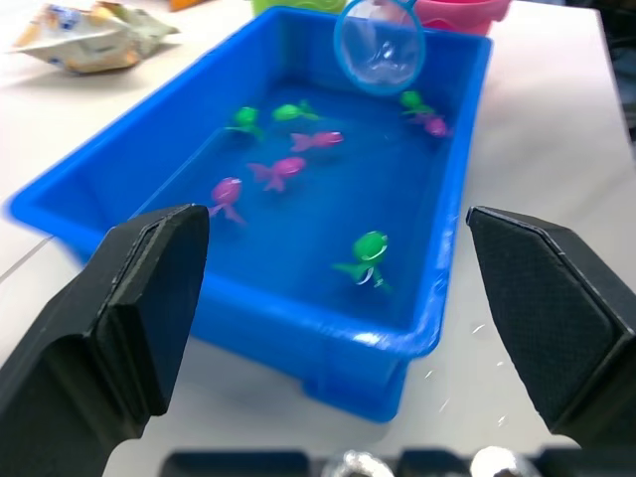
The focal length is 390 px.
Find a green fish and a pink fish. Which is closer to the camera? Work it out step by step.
Green fish: pixel (288, 111), depth ≈ 33.5 cm
Pink fish: pixel (290, 166), depth ≈ 28.9 cm
Depths: 28.9 < 33.5
Closer to the camera: pink fish
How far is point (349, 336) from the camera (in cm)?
13.9
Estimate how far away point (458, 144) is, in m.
0.222
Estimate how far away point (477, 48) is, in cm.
29.7
